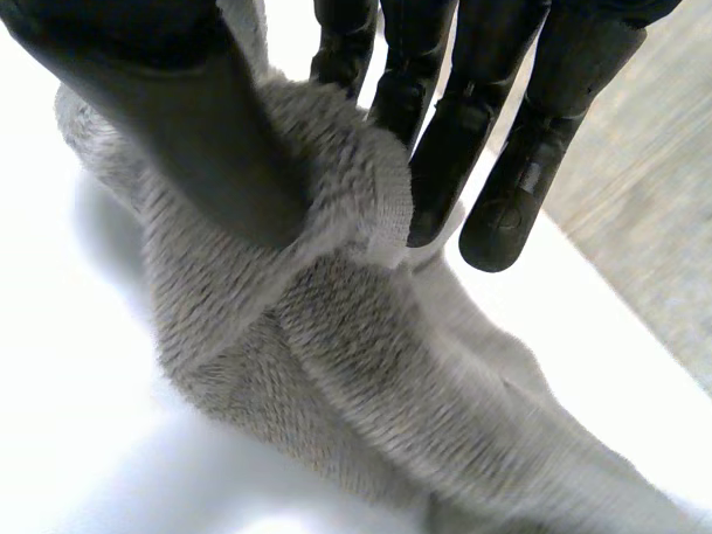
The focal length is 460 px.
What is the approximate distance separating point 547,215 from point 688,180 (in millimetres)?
179

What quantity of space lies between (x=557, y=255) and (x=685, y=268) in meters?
0.152

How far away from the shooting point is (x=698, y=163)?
22.44 inches

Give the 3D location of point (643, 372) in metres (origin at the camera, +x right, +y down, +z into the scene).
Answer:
(0.342, 0.125, 0.548)

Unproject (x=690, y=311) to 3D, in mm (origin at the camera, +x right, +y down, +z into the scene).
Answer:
(425, 57, 585)

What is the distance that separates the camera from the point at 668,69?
1.920 feet

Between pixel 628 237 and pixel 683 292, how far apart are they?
0.313 ft

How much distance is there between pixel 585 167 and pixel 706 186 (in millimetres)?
147

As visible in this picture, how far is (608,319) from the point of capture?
1.954 feet

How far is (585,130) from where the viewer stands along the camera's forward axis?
65.8cm

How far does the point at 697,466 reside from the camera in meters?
0.447

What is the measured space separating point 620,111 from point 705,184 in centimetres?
14.3

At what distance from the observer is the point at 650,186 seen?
0.607 m

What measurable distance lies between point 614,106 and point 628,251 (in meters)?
0.201

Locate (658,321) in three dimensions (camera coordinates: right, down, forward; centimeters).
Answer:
(40.1, 7.3, 61.0)

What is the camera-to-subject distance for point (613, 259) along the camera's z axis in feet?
2.111

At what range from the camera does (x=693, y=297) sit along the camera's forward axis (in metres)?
0.582

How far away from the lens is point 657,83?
59.3 cm
